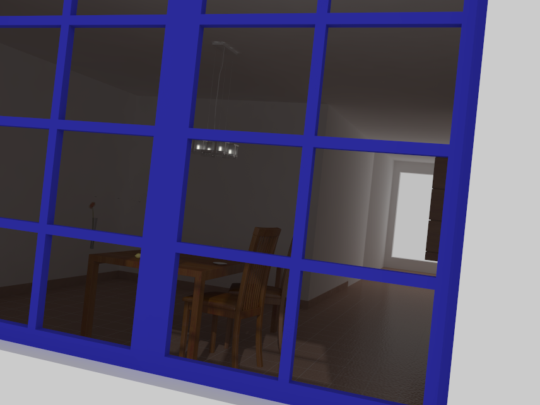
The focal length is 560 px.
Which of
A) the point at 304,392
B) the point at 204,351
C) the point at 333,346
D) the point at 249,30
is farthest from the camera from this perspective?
the point at 333,346

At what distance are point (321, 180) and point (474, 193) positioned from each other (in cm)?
552

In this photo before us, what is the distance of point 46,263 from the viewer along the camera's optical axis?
5.95 feet

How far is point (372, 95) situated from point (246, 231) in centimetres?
232

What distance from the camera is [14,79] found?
18.5 ft

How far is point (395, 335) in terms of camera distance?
5.81m

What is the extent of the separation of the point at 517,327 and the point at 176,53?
1181 mm

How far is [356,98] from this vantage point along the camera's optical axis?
20.4ft

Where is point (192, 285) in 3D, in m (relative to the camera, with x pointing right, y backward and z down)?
(-1.01, -7.29, 1.08)

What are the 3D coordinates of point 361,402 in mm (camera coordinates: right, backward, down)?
(238, -1451, 517)

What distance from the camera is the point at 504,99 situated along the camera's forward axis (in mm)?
1281

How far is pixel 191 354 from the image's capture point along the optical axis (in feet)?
12.3

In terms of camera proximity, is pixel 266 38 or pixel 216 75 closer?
pixel 266 38

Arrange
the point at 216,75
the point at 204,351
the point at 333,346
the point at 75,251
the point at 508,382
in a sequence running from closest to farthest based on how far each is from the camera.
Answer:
the point at 508,382
the point at 204,351
the point at 333,346
the point at 216,75
the point at 75,251

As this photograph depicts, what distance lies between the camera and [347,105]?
22.0 ft

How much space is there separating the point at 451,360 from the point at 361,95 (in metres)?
4.96

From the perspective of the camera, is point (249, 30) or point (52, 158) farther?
point (249, 30)

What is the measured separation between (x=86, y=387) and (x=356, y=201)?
7691 millimetres

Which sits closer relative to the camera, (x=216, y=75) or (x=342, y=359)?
(x=342, y=359)

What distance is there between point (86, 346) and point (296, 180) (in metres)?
5.27

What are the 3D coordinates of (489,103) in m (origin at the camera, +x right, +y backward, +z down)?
(0.51, -1.29, -0.23)

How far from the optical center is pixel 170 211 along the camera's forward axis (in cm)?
166

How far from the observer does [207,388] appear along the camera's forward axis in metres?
1.58
